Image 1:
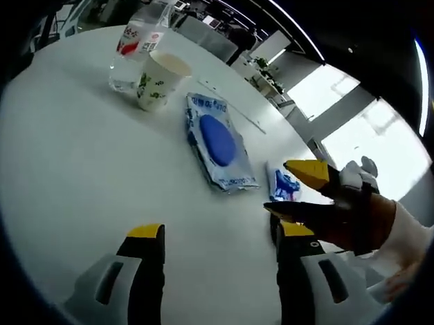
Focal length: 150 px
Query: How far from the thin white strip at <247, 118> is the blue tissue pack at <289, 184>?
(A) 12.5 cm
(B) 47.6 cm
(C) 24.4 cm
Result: C
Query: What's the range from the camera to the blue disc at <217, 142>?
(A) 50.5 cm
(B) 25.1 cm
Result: B
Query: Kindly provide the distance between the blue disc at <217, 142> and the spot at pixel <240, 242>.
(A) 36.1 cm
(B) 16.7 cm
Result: B
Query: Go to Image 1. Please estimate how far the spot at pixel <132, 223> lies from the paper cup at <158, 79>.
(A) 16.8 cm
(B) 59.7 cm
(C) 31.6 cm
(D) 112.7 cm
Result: A
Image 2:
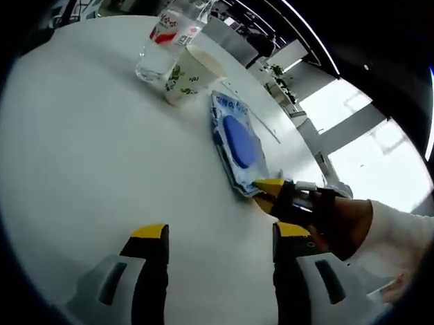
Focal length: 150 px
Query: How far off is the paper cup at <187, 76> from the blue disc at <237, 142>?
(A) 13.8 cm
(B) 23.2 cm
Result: A
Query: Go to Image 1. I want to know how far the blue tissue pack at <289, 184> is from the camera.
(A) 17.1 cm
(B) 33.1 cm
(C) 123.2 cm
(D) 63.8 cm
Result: B
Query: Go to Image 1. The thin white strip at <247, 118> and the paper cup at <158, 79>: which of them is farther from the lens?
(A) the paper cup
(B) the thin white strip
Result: B
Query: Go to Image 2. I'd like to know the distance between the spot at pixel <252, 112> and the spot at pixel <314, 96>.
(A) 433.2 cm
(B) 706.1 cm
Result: A
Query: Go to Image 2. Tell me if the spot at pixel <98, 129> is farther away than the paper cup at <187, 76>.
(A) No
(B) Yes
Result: A
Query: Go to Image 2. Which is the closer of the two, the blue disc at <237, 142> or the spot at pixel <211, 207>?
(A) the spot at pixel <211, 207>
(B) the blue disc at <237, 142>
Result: A
